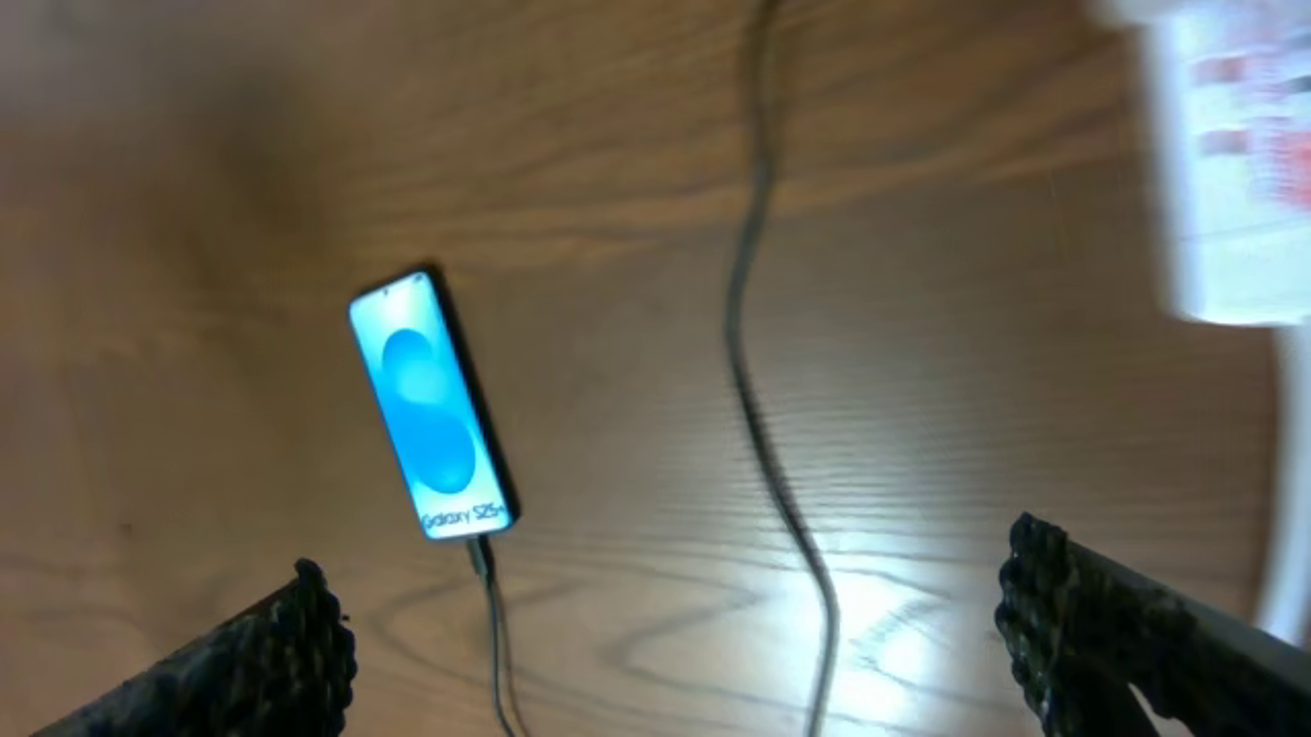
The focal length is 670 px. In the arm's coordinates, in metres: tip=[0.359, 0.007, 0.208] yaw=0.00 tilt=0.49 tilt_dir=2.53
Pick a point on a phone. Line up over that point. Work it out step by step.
Phone: at (402, 314)
Where the gripper would land: (853, 375)
Gap right in the image ≈ -0.251 m
Gap up in the image ≈ 0.019 m
Image right, in the arm's axes = (cos(yaw), sin(yaw)) = (cos(0.00), sin(0.00)) = (1.000, 0.000)
Image up, in the arm's axes = (-sin(yaw), cos(yaw)) = (0.000, 1.000)
Move = gap right × image right + gap up × image up = -0.251 × (1.000, 0.000) + 0.019 × (0.000, 1.000) = (-0.251, 0.019) m
New position = tip + move = (0.359, 0.007) + (-0.251, 0.019) = (0.108, 0.026) m
Distance to move = √((-0.251)² + 0.019²) = 0.252 m
Already lined up (within 0.02 m)? 0.252 ≥ 0.02, so no
